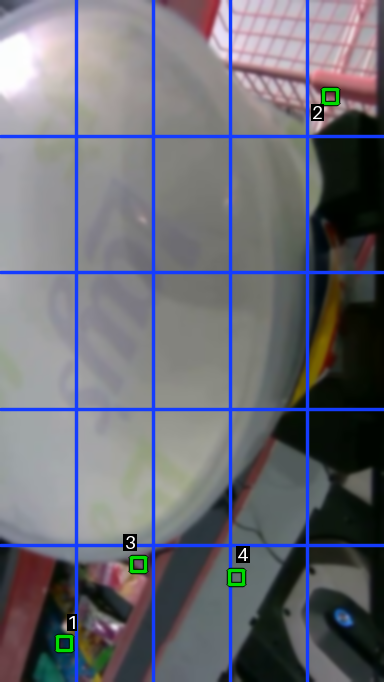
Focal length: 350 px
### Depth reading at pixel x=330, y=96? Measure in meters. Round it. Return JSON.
{"result_m": 0.4}

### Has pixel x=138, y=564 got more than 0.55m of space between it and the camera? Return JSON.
{"result": true}

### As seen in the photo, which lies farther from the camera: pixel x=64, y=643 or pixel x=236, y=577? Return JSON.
{"result": "pixel x=236, y=577"}

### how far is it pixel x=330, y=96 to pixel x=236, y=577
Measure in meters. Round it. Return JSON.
{"result_m": 1.4}

